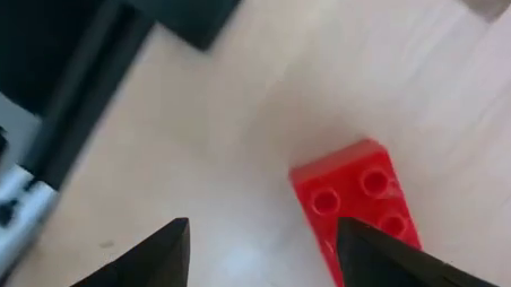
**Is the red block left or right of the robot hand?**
Right.

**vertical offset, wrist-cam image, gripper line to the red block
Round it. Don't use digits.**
Up one centimetre.

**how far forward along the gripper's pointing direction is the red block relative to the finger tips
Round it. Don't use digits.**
One centimetre.

